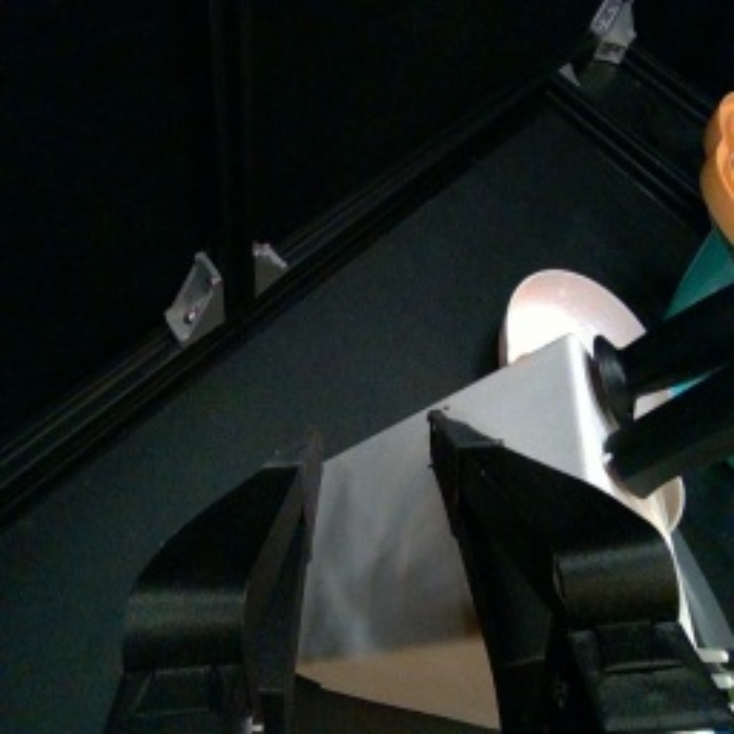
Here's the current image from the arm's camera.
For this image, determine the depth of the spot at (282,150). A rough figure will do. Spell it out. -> two hundred forty-nine millimetres
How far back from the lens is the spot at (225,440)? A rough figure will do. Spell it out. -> two hundred forty-four millimetres
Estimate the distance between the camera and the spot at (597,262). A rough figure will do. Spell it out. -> three hundred seventy-two millimetres
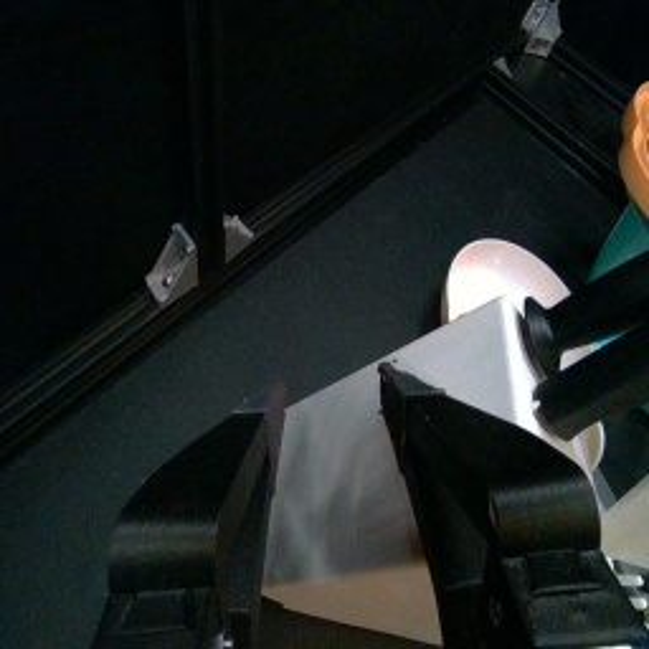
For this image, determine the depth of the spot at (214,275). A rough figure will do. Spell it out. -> two hundred sixty-five millimetres
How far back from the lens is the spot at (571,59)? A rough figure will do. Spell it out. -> five hundred sixty millimetres
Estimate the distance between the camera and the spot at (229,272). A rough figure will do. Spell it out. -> two hundred seventy-five millimetres
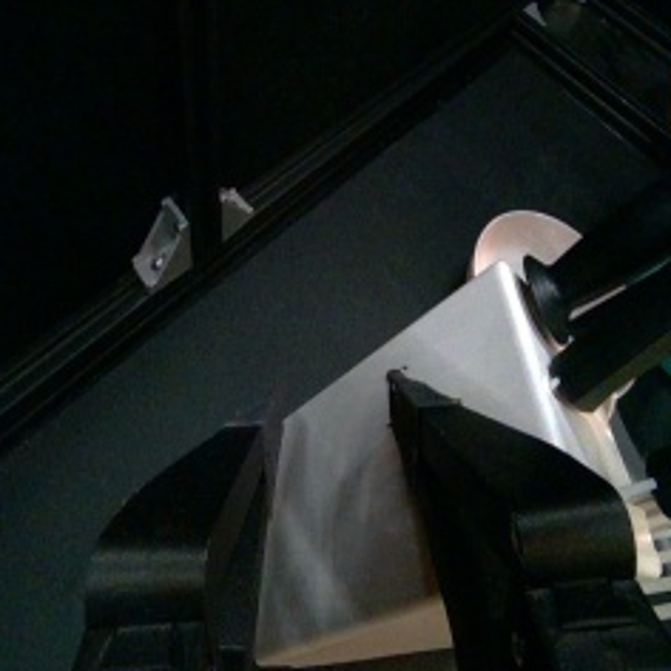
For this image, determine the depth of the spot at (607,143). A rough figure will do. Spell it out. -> four hundred twenty-two millimetres
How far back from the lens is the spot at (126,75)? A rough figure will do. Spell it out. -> one hundred eighty-five millimetres
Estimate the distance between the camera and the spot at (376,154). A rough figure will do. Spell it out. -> three hundred forty-seven millimetres
